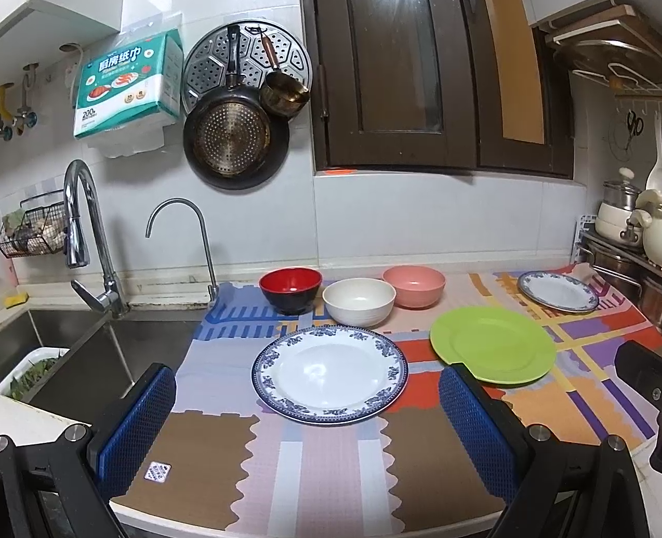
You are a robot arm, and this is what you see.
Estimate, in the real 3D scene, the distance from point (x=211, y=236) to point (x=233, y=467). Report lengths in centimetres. 53.1 centimeters
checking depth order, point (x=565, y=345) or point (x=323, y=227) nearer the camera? point (x=565, y=345)
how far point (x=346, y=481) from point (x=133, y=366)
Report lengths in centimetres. 64.9 centimeters
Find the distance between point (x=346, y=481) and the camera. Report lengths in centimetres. 27.2 centimeters
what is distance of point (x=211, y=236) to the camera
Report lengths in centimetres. 69.4 centimeters
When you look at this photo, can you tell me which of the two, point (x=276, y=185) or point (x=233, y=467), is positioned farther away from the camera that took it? point (x=276, y=185)
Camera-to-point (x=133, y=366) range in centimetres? 66.6 centimeters
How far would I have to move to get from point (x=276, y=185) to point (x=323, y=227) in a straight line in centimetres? 13.8 centimeters
